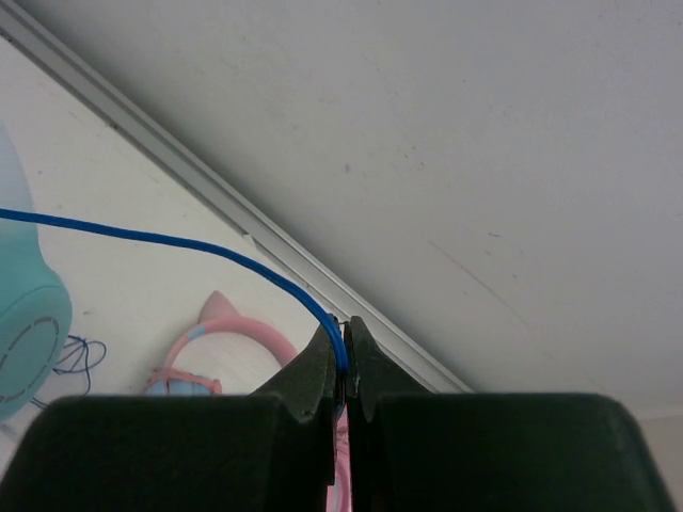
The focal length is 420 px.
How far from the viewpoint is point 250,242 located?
55.4 centimetres

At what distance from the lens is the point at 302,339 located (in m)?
0.54

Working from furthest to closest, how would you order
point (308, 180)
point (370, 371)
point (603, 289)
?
point (308, 180) > point (603, 289) > point (370, 371)

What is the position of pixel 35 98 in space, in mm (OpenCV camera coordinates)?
(-355, -183, 473)

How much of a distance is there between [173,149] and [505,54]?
421 millimetres

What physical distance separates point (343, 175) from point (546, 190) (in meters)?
0.22

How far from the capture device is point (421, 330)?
0.64 meters

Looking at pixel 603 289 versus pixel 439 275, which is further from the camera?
pixel 439 275

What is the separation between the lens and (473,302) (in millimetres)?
547

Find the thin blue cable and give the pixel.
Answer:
[160, 240]

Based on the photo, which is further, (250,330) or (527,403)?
(250,330)

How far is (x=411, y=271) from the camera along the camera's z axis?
562 millimetres

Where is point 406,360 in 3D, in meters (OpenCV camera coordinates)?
(0.089, 0.151, 0.627)

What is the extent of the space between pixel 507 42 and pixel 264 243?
0.37 meters

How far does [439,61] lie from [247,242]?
12.50 inches

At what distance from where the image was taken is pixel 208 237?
0.52 meters

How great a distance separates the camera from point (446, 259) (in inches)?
20.39

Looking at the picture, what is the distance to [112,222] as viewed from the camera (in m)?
0.47
